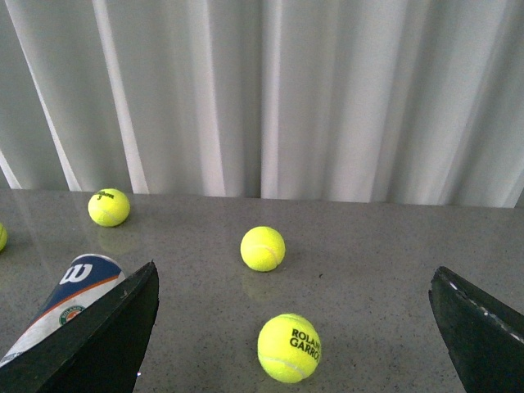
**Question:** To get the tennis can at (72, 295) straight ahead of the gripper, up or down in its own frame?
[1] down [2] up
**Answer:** [1] down

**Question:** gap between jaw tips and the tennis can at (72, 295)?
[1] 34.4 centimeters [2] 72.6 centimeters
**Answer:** [1] 34.4 centimeters

